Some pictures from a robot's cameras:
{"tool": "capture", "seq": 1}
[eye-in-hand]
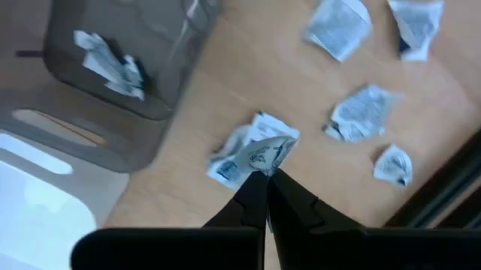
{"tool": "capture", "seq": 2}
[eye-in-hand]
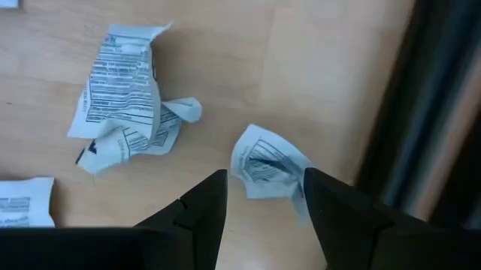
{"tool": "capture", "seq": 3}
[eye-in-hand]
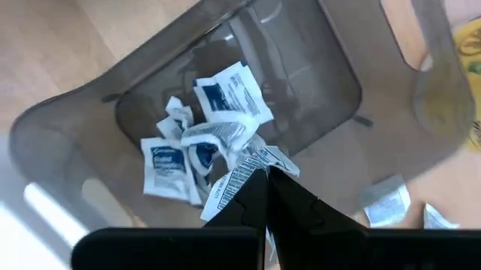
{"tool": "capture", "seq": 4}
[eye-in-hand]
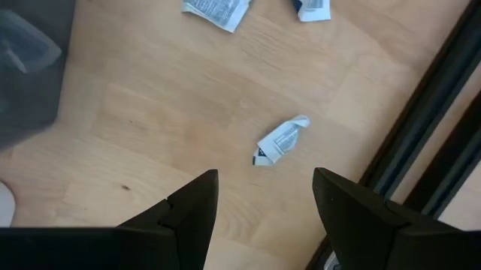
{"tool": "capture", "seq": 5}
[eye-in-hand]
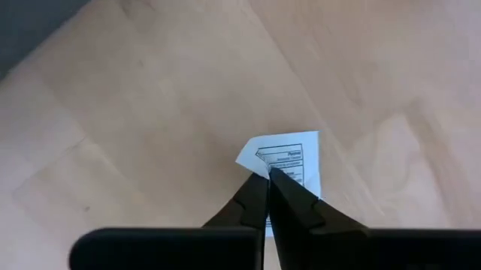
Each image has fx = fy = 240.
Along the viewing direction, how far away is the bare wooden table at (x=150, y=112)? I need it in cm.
It's roughly 11.1 centimeters from the lens.

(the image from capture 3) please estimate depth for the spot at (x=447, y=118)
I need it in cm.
Somewhere near 13.5 centimeters.

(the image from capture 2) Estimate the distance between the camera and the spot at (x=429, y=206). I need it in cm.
Maybe 14.0 centimeters.

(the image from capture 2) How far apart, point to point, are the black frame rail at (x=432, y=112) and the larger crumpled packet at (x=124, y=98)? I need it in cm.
Around 13.5 centimeters.

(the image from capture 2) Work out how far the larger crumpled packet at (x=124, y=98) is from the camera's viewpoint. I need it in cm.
It's about 9.9 centimeters away.

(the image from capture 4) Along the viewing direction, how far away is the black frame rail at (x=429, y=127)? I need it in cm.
19.9 centimeters, roughly.

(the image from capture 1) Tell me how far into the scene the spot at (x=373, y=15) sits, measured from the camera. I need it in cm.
I'd say 20.2 centimeters.

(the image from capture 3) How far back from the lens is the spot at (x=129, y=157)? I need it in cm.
Looks like 19.3 centimeters.

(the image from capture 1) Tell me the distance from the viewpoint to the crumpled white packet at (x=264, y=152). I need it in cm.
Depth: 10.6 centimeters.

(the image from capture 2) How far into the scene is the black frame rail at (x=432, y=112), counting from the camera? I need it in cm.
Depth: 10.9 centimeters.

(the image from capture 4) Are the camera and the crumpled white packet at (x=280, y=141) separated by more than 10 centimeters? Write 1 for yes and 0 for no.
1

